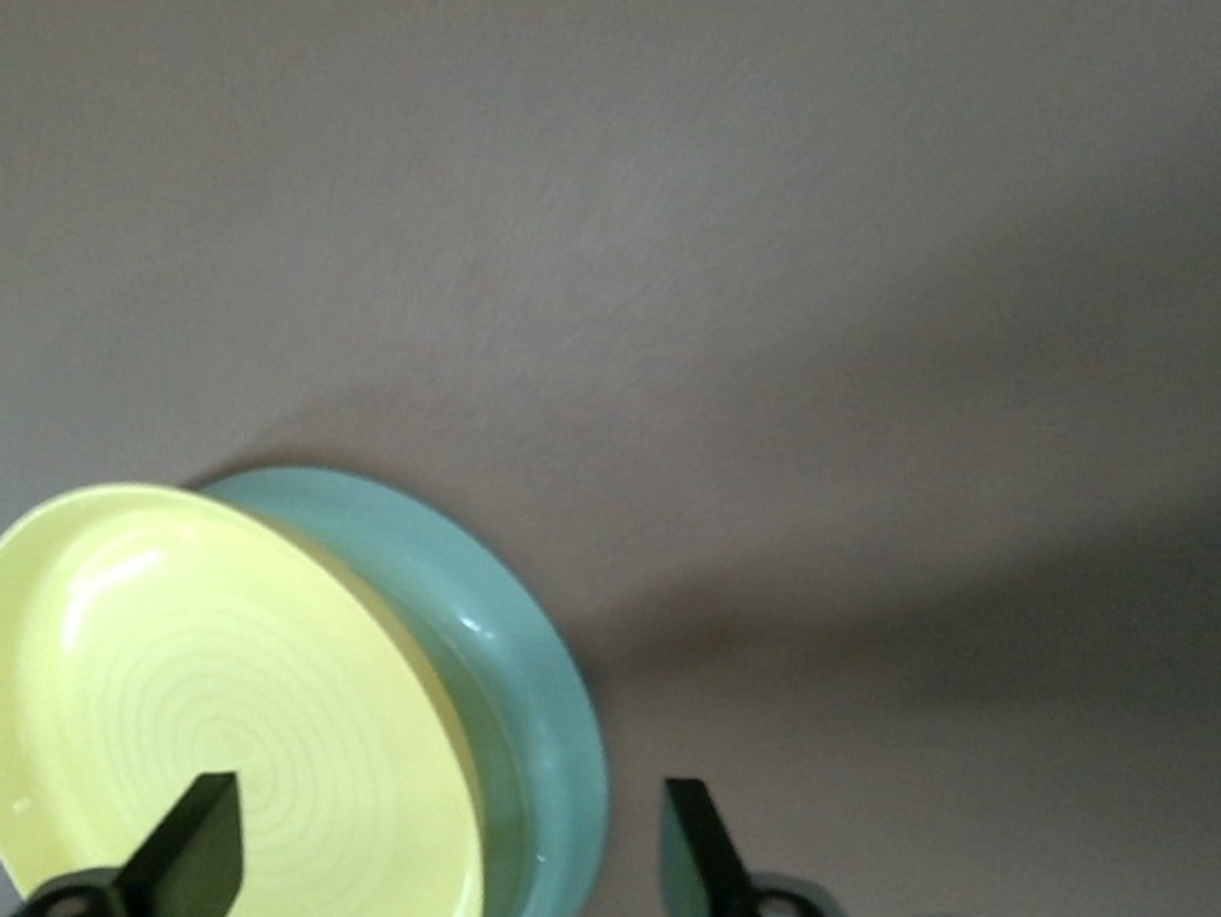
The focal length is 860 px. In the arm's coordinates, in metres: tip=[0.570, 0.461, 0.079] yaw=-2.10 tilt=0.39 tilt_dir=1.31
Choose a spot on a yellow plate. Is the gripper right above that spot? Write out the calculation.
Yellow plate: pixel (152, 640)
Spot straight below the gripper: (573, 668)
Gap right in the picture ≈ -0.121 m
Gap up in the picture ≈ 0.000 m
Picture right, in the arm's axes = (cos(yaw), sin(yaw)) = (cos(-2.10), sin(-2.10)) = (-0.505, -0.863)
Picture up, in the arm's axes = (-sin(yaw), cos(yaw)) = (0.863, -0.505)
Move = gap right × picture right + gap up × picture up = -0.121 × (-0.505, -0.863) + 0.000 × (0.863, -0.505) = (0.061, 0.104) m
Target = tip + move = (0.570, 0.461) + (0.061, 0.104) = (0.631, 0.565) m
Length of the move = √(0.061² + 0.104²) = 0.121 m
Lined up (within 0.02 m)? 0.121 ≥ 0.02, so no
